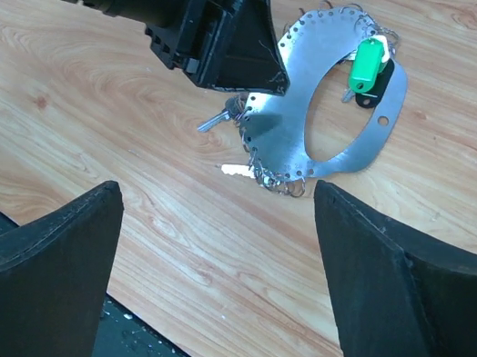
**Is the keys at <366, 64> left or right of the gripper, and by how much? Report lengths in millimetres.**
right by 130 millimetres

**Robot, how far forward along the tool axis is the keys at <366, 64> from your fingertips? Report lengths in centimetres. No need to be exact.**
18 centimetres

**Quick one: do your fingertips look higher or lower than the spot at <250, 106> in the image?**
lower

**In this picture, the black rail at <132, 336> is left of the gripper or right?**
left

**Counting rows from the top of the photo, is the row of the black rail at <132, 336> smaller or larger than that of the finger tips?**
larger

